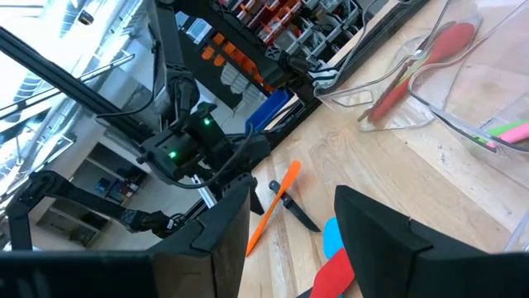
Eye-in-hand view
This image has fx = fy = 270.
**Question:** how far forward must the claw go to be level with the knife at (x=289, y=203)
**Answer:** About 324 mm

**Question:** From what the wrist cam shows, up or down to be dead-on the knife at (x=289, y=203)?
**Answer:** Down

